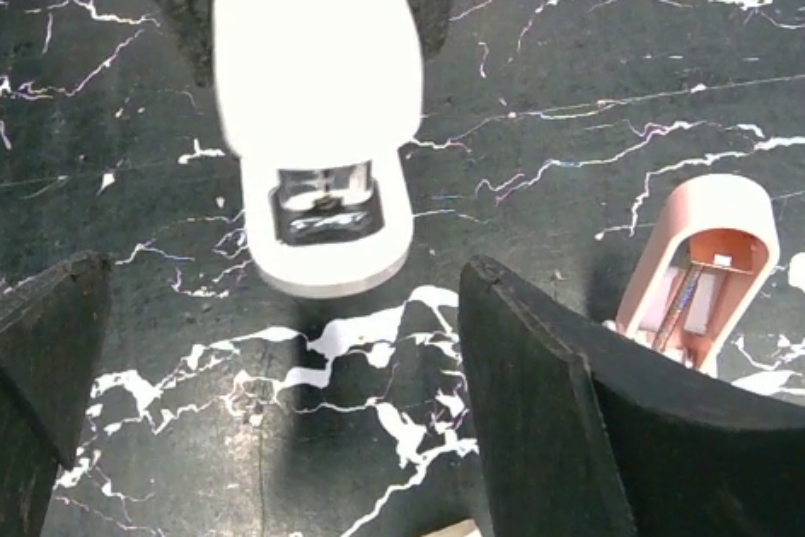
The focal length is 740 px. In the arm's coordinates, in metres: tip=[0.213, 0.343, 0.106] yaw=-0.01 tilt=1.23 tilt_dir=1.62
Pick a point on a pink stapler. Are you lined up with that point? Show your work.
Pink stapler: pixel (710, 254)
Spot straight below the gripper: (277, 268)
Gap right in the picture ≈ 0.091 m
Gap up in the picture ≈ 0.004 m
Picture right, in the arm's axes = (cos(yaw), sin(yaw)) = (cos(-0.01), sin(-0.01)) = (1.000, -0.010)
Picture up, in the arm's axes = (-sin(yaw), cos(yaw)) = (0.010, 1.000)
Move = gap right * picture right + gap up * picture up = 0.091 * (1.000, -0.010) + 0.004 * (0.010, 1.000) = (0.091, 0.003) m
Goal = tip + move = (0.213, 0.343) + (0.091, 0.003) = (0.304, 0.346) m
Distance to move = sqrt(0.091^2 + 0.003^2) = 0.091 m
Lined up (within 0.02 m)? 0.091 >= 0.02, so no
